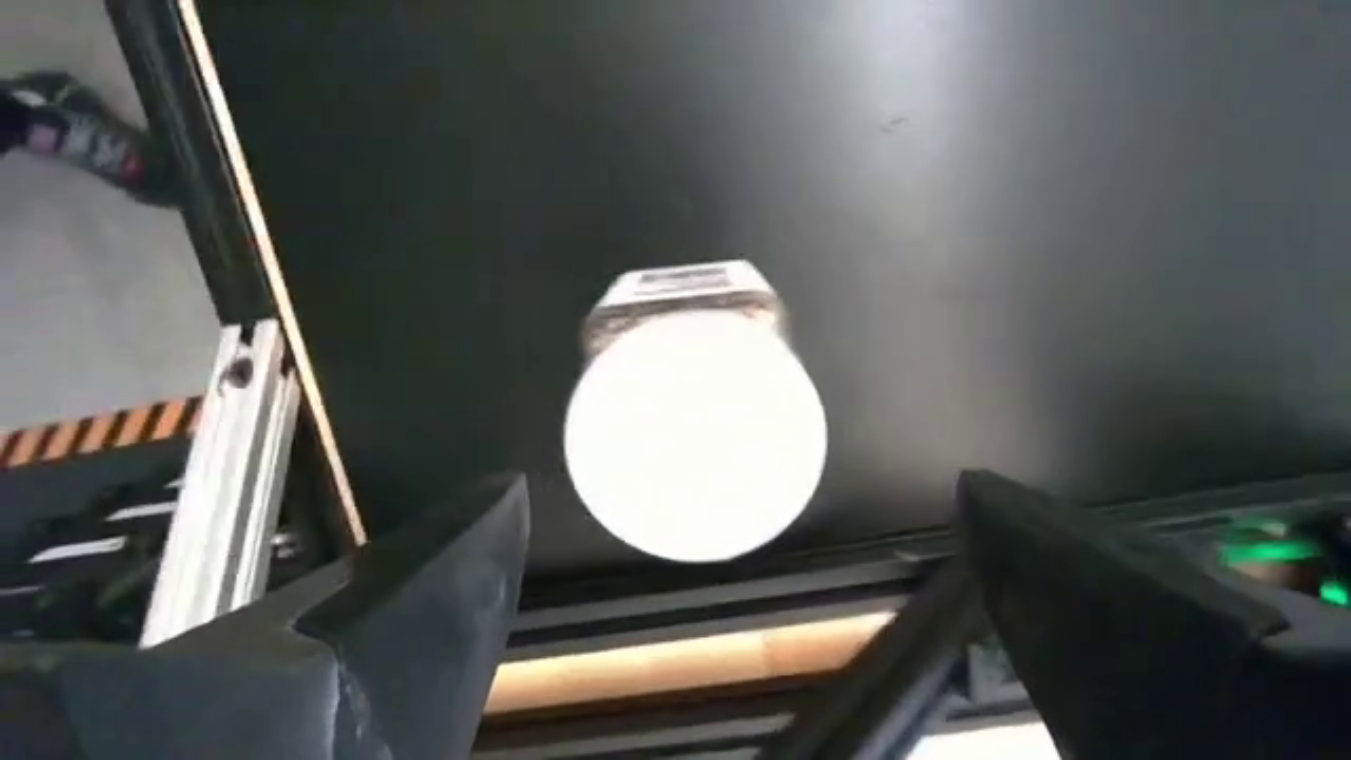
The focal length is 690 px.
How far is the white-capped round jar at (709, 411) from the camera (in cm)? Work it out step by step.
Actual span ≈ 4.9 cm
Edge pixels: (565, 430), (820, 398)
Span in pixels = √((820 − 565)² + (430 − 398)²) = 257 px
Distance from the camera = focal length × actual span ÷ span in pixels = 690 × 4.9 ÷ 257 = 13.2 cm
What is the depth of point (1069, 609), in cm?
8.1
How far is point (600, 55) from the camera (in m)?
0.204
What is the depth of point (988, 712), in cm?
24.7
